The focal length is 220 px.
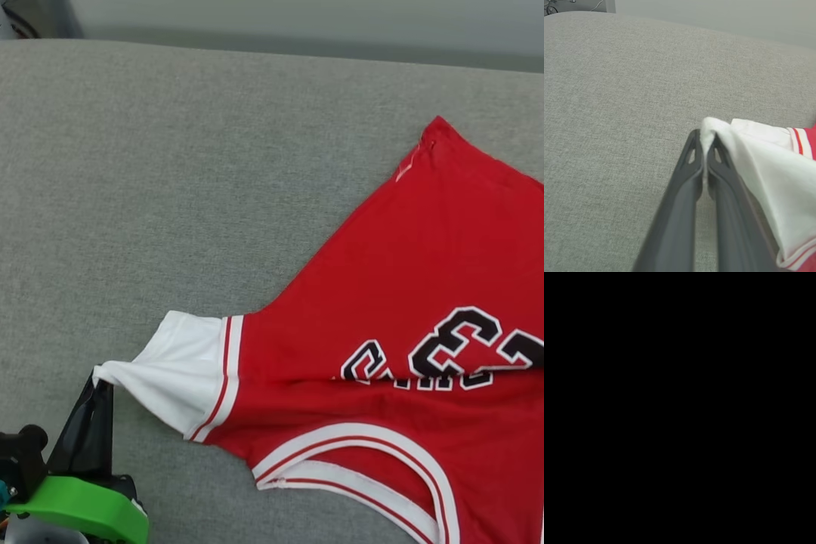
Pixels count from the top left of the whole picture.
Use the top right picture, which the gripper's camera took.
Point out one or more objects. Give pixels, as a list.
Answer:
- white sleeve (793, 190)

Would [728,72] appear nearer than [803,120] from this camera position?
No

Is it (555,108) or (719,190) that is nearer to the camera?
(719,190)

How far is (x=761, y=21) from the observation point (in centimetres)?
57.0

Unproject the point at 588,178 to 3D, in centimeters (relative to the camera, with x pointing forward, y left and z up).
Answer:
(16.5, 6.7, -3.1)

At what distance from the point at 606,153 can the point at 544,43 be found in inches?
8.48

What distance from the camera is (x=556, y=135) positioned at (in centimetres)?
18.6

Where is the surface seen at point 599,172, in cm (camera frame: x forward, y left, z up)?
(16.8, 6.0, -2.8)

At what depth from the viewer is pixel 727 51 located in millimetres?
308

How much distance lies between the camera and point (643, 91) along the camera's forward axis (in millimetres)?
228

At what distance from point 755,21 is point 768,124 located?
495 mm

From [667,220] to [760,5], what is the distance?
64.8 centimetres

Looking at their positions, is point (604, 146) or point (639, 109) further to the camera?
point (639, 109)

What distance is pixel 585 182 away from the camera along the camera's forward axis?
0.536 feet

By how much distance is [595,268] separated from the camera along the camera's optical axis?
0.135m

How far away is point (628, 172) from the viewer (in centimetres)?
17.0

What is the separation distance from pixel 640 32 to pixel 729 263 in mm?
346

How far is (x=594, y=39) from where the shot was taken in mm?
301
